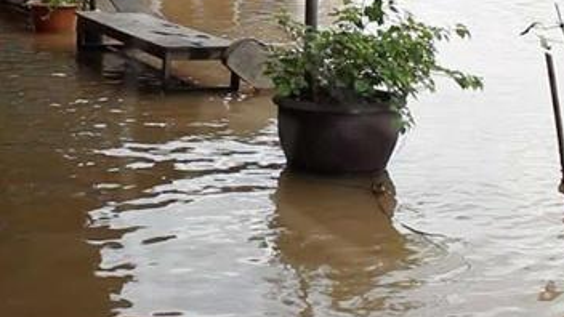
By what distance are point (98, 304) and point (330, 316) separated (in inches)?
36.9

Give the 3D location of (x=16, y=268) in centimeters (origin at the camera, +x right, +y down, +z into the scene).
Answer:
(-118, 49, 473)

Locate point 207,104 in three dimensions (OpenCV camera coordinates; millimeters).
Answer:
(-602, -434, 8659)

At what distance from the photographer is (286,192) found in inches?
240

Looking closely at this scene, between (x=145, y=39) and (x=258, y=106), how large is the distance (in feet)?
4.13

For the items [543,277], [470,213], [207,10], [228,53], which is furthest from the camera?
[207,10]

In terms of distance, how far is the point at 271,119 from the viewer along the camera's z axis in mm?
8221

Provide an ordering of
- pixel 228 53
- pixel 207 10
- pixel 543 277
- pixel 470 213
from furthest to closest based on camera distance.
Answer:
pixel 207 10, pixel 228 53, pixel 470 213, pixel 543 277

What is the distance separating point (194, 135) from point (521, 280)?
3.20 meters

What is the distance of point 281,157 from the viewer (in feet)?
22.8

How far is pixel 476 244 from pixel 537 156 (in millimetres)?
2035

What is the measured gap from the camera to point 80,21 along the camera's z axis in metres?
11.0

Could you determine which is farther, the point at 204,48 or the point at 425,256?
the point at 204,48

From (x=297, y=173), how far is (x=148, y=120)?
187 cm

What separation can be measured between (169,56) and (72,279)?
445 cm

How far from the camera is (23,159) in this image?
6.59 metres

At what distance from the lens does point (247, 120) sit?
26.5 feet

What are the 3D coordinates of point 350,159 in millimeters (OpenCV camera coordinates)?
(392, 2, 6330)

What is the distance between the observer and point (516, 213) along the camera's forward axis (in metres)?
5.95

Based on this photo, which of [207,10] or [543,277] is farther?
[207,10]

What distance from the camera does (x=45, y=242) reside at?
5.08 meters

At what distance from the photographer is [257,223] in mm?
5526

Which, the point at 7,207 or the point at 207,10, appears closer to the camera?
the point at 7,207
